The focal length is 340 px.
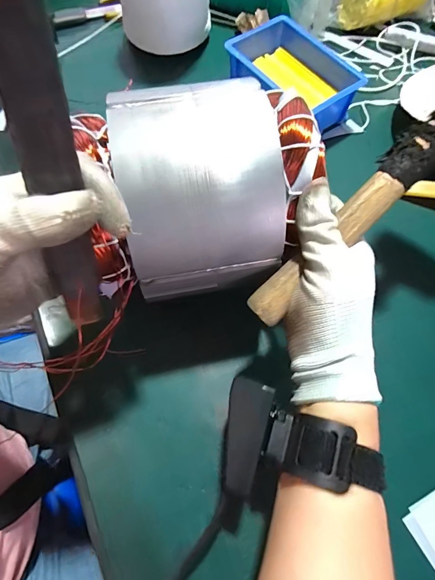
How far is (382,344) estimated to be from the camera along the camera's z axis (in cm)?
31.8

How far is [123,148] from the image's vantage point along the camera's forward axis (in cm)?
20.5

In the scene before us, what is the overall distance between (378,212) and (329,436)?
0.480ft

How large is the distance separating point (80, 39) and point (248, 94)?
0.381 m

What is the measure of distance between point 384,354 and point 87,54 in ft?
1.759

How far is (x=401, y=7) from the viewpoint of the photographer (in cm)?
45.2

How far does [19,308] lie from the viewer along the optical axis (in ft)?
0.675

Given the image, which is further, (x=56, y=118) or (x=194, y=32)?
(x=194, y=32)

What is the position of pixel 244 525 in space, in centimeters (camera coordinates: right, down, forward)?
(2.0, 17.5, 25.7)

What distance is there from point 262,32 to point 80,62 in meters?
0.256

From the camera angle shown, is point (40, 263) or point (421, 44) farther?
point (421, 44)

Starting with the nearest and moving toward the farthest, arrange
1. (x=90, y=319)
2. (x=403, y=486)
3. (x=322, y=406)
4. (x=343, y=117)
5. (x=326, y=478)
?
1. (x=326, y=478)
2. (x=322, y=406)
3. (x=90, y=319)
4. (x=403, y=486)
5. (x=343, y=117)

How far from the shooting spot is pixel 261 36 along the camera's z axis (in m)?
0.407

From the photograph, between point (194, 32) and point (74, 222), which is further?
point (194, 32)

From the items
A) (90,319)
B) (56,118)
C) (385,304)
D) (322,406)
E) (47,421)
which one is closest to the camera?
(56,118)

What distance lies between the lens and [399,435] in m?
0.294

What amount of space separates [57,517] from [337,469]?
0.553 m

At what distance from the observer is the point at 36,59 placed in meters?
0.132

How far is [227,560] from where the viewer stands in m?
0.250

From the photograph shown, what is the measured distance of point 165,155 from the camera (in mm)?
216

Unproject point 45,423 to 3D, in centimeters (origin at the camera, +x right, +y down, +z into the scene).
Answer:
(-23.5, 18.2, 46.7)

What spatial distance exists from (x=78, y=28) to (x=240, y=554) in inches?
25.00

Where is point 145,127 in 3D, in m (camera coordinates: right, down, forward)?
(-0.044, -0.100, 0.207)
